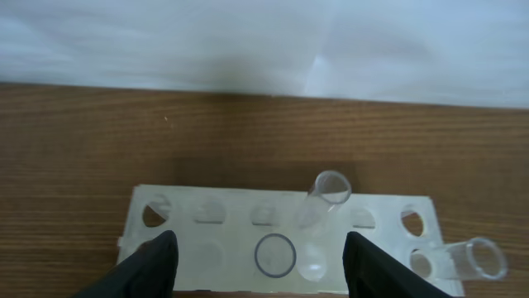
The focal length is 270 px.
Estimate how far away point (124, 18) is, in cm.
22.4
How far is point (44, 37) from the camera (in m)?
0.244
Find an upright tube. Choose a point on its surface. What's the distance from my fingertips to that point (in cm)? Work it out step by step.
Where the fingertips would meet: at (259, 248), depth ≈ 9.7 cm
Upright tube: at (274, 256), depth ≈ 14.6 cm
Forward = object depth − fingertip depth = 14.6 − 9.7 = 4.9 cm
Right of the fingertips ≈ 0.8 cm
Down from the fingertips ≈ 2.2 cm
Distance = √(forward² + right² + down²) = √(4.9² + 0.8² + 2.2²) = 5.4 cm
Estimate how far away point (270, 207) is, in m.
0.156
